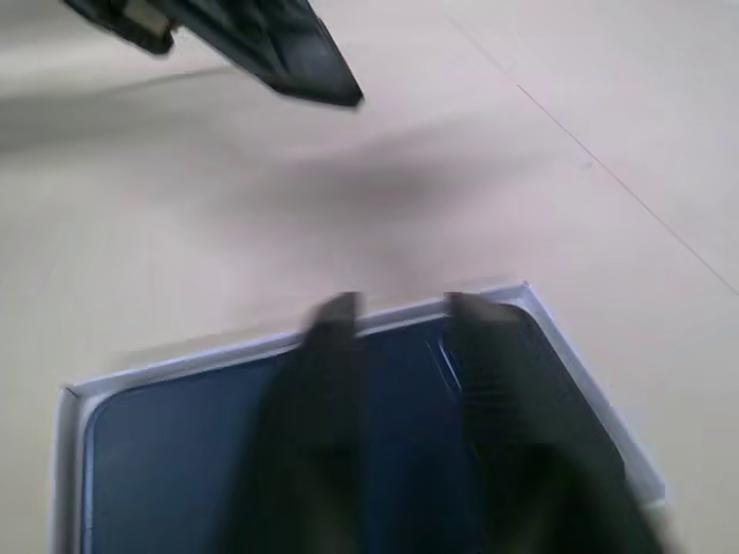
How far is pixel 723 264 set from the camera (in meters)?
0.222

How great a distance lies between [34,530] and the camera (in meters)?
0.130

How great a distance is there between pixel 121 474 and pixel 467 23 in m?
0.393

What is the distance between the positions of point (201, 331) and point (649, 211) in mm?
236

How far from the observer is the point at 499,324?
2.93 inches

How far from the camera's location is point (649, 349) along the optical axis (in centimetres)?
18.5

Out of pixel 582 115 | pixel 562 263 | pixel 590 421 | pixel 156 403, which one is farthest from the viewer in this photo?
pixel 582 115

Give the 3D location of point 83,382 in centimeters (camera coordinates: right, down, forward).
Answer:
(-9.9, 3.7, 15.9)

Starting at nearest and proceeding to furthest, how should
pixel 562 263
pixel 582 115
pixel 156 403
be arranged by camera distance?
pixel 156 403
pixel 562 263
pixel 582 115

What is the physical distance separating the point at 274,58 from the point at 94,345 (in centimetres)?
12.2

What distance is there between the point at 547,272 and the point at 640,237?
64mm

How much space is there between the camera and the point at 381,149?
0.256m

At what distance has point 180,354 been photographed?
0.167 metres

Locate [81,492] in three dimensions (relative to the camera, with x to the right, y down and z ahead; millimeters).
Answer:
(-86, 66, 137)

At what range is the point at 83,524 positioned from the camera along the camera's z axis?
0.132 m

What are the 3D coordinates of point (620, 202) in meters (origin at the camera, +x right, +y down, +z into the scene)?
(0.140, -0.040, 0.247)

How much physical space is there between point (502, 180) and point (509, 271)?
6.8 cm

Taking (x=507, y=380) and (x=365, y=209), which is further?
(x=365, y=209)

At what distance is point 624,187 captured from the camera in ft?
0.837

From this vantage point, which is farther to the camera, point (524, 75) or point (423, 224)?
point (524, 75)

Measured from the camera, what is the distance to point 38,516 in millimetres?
133

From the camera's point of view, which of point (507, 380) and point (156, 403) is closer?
point (507, 380)
